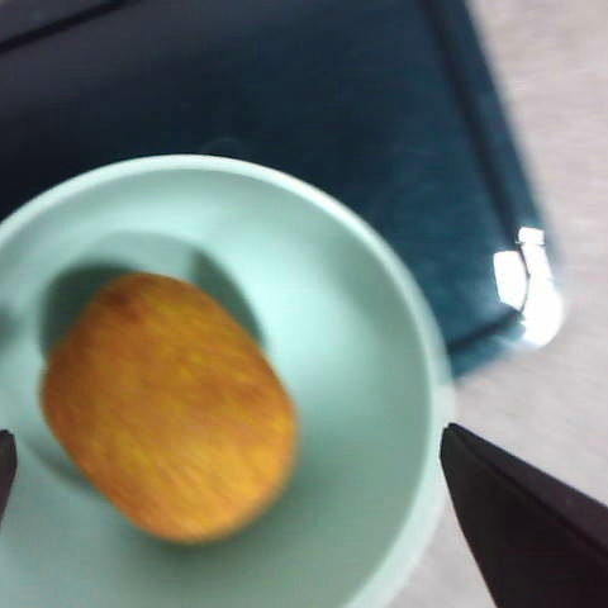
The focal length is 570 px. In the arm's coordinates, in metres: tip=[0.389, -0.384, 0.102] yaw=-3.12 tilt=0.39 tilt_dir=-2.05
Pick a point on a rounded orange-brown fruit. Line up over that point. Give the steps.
Rounded orange-brown fruit: at (167, 405)
Spot straight below the gripper: (219, 423)
Offset right in the picture ≈ -0.012 m
Offset up in the picture ≈ 0.004 m
Picture right, in the arm's axes = (cos(yaw), sin(yaw)) = (cos(-3.12), sin(-3.12)) = (-1.000, -0.022)
Picture up, in the arm's axes = (-sin(yaw), cos(yaw)) = (0.022, -1.000)
Move = offset right × picture right + offset up × picture up = -0.012 × (-1.000, -0.022) + 0.004 × (0.022, -1.000) = (0.012, -0.004) m
Goal = tip + move = (0.389, -0.384) + (0.012, -0.004) = (0.401, -0.388) m
Distance to move = √(0.012² + (-0.004)²) = 0.013 m
Lined up already (within 0.02 m)? 0.013 < 0.02, so yes
